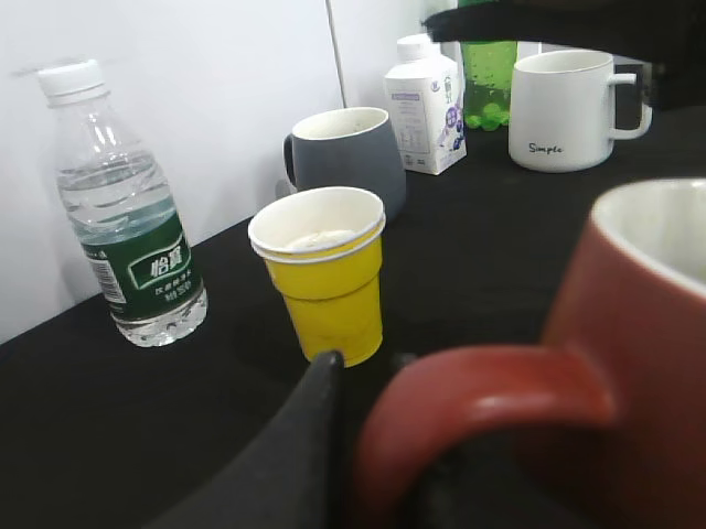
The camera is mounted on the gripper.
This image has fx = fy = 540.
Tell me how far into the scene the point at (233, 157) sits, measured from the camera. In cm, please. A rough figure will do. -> 48 cm
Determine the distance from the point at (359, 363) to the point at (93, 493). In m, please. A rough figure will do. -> 0.14 m
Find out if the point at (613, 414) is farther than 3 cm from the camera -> yes
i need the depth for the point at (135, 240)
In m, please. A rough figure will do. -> 0.32 m
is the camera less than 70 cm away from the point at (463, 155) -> yes
